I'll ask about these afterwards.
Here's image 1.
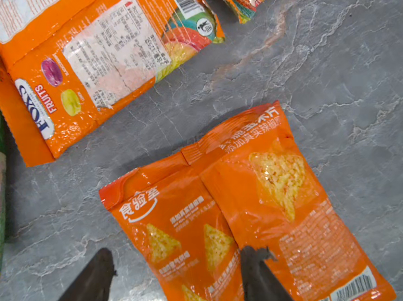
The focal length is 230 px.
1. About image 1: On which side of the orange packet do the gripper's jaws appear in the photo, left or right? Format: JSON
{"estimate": "right"}
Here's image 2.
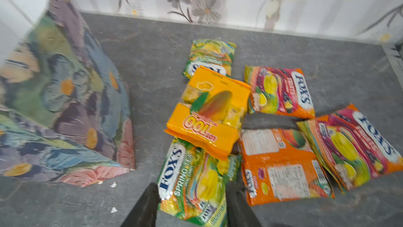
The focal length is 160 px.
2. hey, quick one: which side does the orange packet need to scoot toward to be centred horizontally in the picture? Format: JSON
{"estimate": "left"}
